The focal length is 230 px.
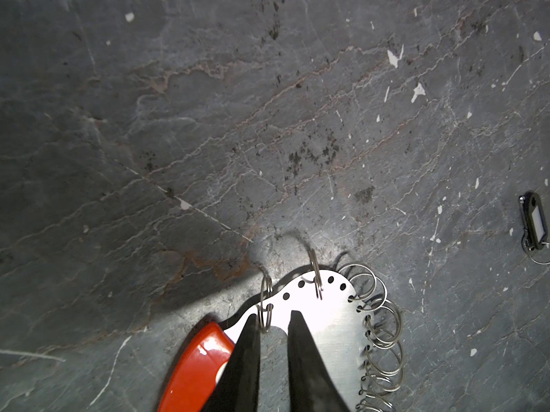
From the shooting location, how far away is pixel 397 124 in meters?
0.128

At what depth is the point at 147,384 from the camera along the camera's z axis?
11.0cm

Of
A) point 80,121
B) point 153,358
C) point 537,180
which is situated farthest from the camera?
point 537,180

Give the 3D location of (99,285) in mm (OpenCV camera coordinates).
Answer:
(-72, 30, 96)

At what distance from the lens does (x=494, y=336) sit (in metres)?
0.200

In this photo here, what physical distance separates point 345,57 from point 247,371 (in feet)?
0.426

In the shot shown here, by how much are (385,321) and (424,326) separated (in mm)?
37

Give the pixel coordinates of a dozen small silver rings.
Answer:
(383,321)

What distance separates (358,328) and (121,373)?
125 mm

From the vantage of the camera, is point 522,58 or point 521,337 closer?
point 522,58

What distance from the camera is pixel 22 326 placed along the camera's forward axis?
0.297 feet

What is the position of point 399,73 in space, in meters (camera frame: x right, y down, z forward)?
(0.067, -0.067, 0.122)

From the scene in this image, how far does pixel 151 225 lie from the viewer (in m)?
0.098

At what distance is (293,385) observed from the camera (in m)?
0.074

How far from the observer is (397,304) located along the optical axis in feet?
0.508

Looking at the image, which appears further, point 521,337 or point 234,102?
point 521,337

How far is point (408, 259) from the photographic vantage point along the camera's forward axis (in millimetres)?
150
